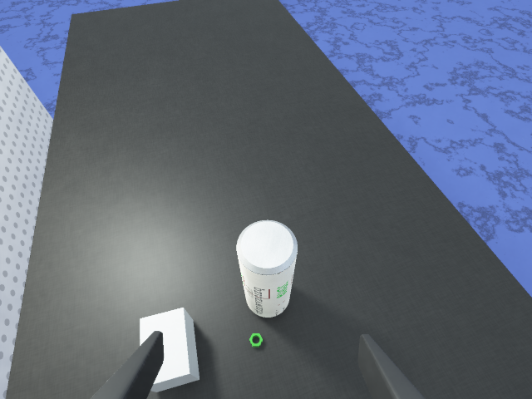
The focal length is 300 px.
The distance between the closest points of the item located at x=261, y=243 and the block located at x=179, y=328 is 6.5 cm.
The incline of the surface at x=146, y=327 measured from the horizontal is 0°.
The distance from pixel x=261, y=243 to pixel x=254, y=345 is 13.9 cm.
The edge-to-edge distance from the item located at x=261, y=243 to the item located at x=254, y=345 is 1.8 cm.
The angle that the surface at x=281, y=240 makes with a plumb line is 90°.
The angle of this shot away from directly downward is 37°.
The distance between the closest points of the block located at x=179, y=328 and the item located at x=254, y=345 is 5.9 cm.
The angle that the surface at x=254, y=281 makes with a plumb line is 0°.
